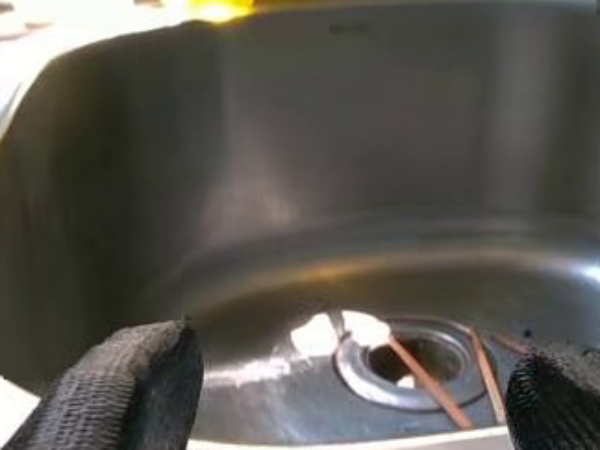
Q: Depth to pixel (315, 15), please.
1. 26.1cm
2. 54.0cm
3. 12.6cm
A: 2. 54.0cm
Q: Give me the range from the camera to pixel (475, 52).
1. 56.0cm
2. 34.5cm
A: 1. 56.0cm
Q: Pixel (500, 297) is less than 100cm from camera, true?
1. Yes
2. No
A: 1. Yes
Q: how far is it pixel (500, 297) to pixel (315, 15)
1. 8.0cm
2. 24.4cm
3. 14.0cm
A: 2. 24.4cm
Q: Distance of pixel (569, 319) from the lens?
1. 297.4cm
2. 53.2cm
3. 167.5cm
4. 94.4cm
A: 2. 53.2cm
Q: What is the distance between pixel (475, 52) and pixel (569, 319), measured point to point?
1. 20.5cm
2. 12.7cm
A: 1. 20.5cm
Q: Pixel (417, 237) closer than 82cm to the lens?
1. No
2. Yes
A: 2. Yes
